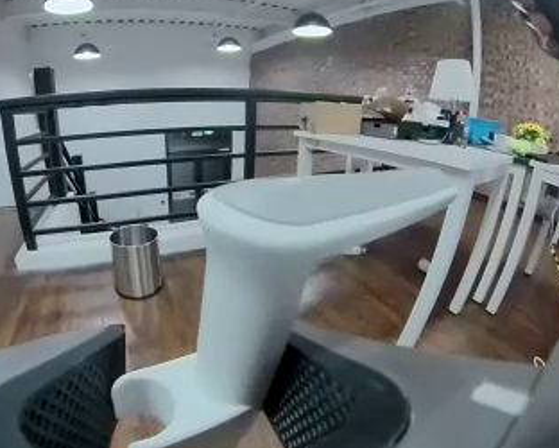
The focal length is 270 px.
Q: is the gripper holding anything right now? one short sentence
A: No, nothing appears to be held in the gripper.
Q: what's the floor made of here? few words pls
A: Brown wood flooring
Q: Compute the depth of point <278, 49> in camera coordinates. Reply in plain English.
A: 582 cm or so.
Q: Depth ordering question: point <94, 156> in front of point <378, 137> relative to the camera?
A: nope
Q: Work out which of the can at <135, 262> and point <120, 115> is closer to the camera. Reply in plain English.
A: Pretty sure it's the can at <135, 262>.
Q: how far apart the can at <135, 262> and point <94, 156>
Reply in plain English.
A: roughly 595 cm
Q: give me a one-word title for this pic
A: Loft
